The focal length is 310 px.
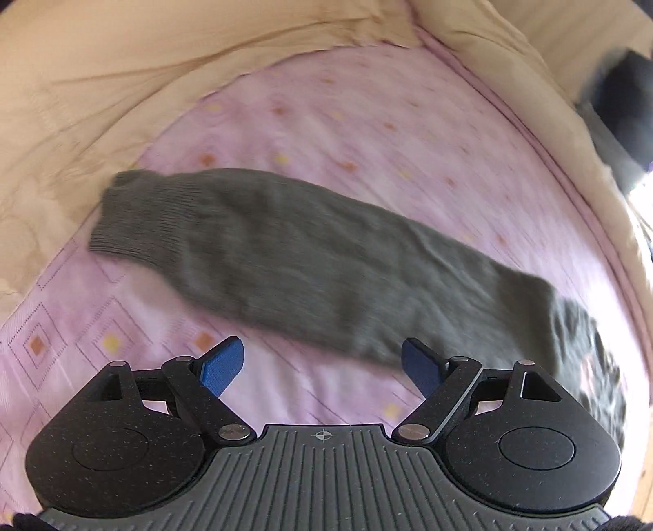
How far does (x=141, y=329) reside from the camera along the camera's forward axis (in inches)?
6.53

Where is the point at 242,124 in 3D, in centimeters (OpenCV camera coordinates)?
(-7.1, -13.0, 23.7)

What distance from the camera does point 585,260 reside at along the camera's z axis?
41.1cm

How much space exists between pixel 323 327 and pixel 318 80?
26.8cm

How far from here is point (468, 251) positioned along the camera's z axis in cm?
24.4

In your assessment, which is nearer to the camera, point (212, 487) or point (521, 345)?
point (212, 487)

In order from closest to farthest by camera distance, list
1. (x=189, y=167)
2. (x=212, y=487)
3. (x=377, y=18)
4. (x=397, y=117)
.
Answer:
(x=212, y=487)
(x=189, y=167)
(x=397, y=117)
(x=377, y=18)

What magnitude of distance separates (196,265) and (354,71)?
313 mm

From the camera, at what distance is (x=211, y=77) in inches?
9.15

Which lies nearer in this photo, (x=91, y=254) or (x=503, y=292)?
(x=91, y=254)

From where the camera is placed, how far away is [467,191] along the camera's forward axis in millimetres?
311

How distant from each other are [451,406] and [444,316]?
148 mm

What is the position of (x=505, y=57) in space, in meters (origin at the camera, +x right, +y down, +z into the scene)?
(0.352, -0.420, 0.399)

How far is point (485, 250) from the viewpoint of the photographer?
28.8cm

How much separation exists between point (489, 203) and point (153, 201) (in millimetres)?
349

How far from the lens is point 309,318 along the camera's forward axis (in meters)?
0.20

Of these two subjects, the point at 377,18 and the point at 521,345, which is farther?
the point at 377,18

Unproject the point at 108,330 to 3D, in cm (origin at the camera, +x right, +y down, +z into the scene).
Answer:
(-13.7, 3.6, 15.7)

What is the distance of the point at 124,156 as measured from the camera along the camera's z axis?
0.19m

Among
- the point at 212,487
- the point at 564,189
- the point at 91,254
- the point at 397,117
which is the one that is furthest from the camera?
the point at 564,189

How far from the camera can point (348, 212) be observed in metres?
0.22

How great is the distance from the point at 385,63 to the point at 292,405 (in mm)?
447

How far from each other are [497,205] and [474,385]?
323 millimetres
